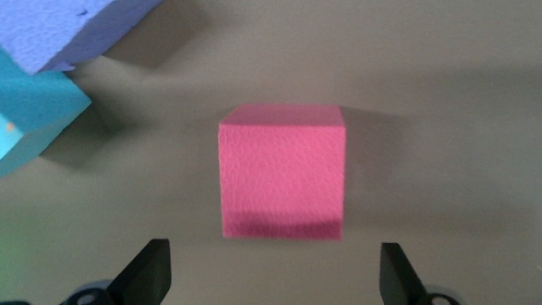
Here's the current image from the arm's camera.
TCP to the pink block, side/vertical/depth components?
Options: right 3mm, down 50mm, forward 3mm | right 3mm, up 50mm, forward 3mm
right 3mm, up 50mm, forward 3mm
